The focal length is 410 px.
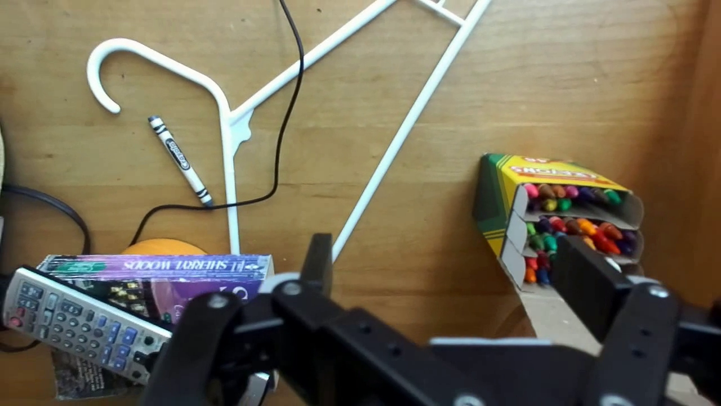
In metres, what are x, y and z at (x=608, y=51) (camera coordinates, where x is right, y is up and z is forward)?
(0.187, 0.117, 0.316)

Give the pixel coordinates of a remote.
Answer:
[84, 324]

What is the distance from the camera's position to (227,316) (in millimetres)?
102

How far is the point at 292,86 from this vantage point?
32.4 centimetres

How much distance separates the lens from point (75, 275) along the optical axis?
0.297 metres

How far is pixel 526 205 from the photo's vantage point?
0.252 m

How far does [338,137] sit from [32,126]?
0.816 ft

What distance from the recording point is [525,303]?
0.244 m

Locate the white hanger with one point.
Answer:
(415, 110)

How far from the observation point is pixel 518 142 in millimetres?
340

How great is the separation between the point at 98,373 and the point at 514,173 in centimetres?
34.6

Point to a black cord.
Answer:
(282,132)

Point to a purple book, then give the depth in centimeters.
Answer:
(197,263), 30.9 centimeters

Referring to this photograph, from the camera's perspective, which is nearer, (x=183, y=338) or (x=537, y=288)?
(x=183, y=338)

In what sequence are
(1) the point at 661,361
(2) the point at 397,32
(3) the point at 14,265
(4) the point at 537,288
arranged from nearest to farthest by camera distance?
(1) the point at 661,361 < (4) the point at 537,288 < (2) the point at 397,32 < (3) the point at 14,265

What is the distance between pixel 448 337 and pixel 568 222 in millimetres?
191

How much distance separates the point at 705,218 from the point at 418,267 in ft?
0.731

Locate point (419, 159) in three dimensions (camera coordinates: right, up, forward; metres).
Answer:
(0.047, 0.037, 0.345)

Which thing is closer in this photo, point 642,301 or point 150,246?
point 642,301

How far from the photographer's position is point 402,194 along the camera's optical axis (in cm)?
35.5

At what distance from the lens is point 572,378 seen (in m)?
0.085

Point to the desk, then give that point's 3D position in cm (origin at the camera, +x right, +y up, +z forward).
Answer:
[349, 124], at (-1.1, 6.4, 33.5)
